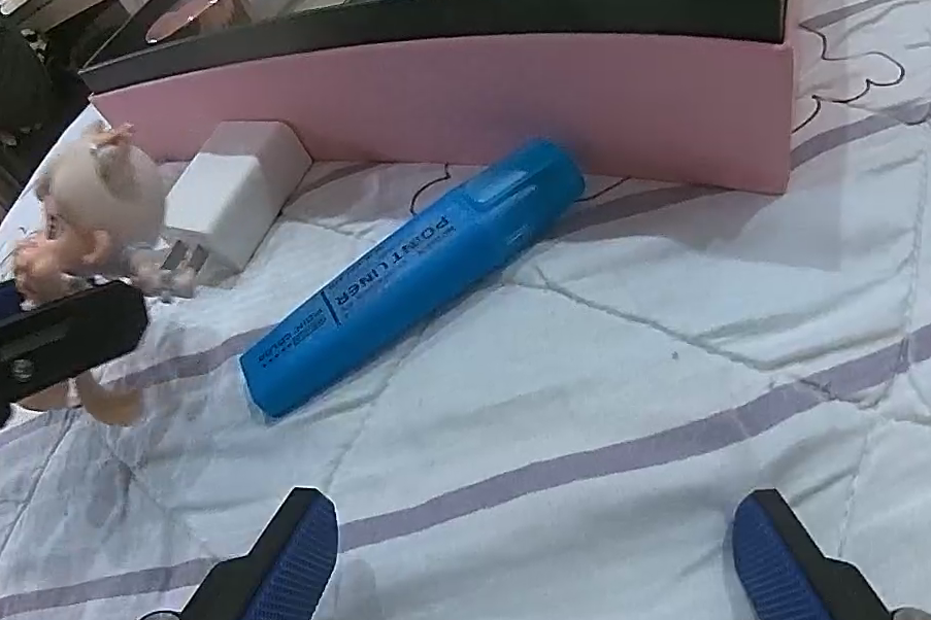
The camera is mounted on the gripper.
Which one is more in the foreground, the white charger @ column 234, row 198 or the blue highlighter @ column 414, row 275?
The blue highlighter
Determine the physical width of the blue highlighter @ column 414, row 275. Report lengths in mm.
24 millimetres
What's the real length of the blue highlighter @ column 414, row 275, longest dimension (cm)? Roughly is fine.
10 centimetres
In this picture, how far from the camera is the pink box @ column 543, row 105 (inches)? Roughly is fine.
6 inches
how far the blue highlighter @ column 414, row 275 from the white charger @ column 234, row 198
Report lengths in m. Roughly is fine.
0.08 metres
